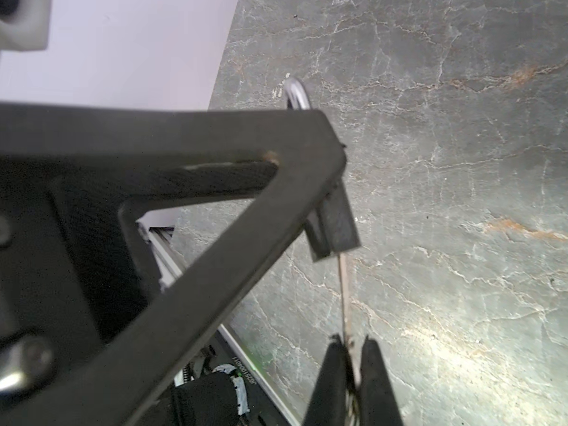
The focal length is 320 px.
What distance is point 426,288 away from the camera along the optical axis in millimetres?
242

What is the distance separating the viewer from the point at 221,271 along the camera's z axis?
6.7cm

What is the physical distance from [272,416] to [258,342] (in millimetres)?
70

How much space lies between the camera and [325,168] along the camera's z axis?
7.2 cm

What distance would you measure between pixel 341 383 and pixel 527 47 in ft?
0.79

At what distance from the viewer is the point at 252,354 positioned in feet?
1.33

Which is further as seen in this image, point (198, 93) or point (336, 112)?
point (198, 93)

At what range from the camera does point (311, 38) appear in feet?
1.15

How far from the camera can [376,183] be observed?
27.9 centimetres

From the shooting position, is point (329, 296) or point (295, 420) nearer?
point (329, 296)

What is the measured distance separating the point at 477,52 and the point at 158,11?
43.4 centimetres

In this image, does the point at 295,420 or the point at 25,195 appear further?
the point at 295,420

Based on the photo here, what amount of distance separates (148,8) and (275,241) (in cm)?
50.5

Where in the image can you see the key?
(345, 297)

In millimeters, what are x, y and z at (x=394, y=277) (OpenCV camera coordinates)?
(95, 51, 264)

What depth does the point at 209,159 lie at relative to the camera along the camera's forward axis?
0.07 metres

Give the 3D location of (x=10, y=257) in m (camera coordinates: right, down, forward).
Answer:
(-0.043, 0.006, 0.063)

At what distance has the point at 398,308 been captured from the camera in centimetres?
26.0
